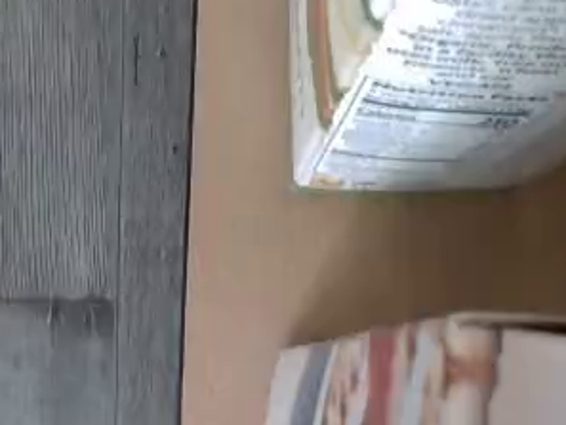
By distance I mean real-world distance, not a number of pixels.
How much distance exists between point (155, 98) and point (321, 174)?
0.126m

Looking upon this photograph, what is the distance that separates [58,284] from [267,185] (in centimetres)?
10.7

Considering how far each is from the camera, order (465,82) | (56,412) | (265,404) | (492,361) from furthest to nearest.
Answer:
(56,412), (265,404), (465,82), (492,361)

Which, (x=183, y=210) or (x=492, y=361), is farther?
(x=183, y=210)

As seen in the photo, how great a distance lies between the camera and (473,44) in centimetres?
17.7

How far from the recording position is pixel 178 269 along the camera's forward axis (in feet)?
1.303

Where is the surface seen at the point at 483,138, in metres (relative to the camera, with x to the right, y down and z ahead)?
(0.043, -0.016, 0.245)

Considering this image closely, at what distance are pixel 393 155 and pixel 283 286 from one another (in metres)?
0.068

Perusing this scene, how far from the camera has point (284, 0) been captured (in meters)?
0.329

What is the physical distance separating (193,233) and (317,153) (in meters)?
0.064

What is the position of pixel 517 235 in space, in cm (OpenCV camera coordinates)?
(6.6, 0.6, 32.3)

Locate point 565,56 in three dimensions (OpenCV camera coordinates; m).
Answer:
(0.044, -0.024, 0.182)

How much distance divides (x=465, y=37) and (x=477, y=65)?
0.050 ft

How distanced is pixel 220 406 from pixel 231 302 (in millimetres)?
29

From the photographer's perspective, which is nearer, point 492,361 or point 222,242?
point 492,361

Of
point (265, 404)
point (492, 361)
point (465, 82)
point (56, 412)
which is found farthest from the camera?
point (56, 412)

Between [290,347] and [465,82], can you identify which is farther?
[290,347]

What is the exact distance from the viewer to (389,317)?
12.54 inches

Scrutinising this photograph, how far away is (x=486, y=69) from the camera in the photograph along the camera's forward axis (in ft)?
0.624

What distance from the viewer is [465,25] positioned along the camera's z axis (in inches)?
6.63

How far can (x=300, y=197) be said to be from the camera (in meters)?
0.323

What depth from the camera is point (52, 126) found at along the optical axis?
0.404m

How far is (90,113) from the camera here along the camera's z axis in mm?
405
